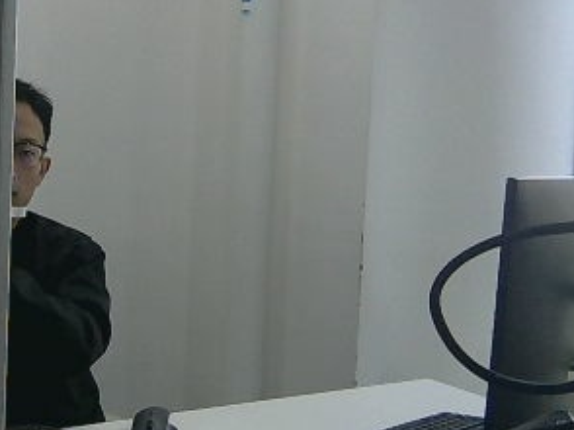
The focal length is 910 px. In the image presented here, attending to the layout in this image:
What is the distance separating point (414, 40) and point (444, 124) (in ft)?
0.860

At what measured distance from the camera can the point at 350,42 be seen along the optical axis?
2492mm

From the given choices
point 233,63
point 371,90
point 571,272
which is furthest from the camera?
point 233,63

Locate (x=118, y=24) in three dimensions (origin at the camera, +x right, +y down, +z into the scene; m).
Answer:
(-0.516, -0.586, 2.738)

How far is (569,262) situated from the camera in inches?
45.36

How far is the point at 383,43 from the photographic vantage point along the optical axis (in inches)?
97.24

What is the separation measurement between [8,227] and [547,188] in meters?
0.666

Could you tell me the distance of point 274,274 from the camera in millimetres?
2713

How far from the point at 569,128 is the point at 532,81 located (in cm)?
23.7

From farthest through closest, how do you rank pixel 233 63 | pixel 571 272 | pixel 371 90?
pixel 233 63
pixel 371 90
pixel 571 272

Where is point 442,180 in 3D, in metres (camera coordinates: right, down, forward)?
(0.436, -0.099, 2.664)

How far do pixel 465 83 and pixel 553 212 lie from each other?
1.643 m

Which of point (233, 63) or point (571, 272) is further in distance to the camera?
point (233, 63)

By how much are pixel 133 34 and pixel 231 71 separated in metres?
0.325

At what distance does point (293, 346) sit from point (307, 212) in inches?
15.60

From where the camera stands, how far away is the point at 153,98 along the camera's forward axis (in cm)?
283.2

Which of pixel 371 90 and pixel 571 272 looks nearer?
pixel 571 272

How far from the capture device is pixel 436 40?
2.597 metres

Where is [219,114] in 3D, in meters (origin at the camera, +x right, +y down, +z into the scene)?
(-0.211, -0.316, 2.844)

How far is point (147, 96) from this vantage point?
2.819 m

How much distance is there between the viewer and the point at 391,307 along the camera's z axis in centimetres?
258.6

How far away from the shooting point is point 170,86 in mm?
2858
